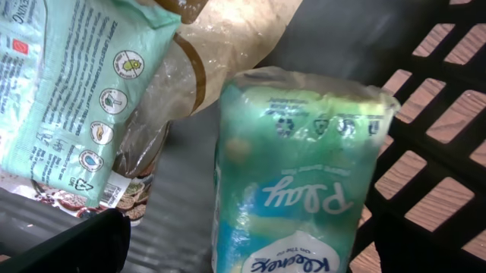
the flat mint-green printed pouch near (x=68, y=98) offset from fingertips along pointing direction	60 millimetres
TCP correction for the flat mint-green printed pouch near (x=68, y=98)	Left 96 millimetres and up 31 millimetres
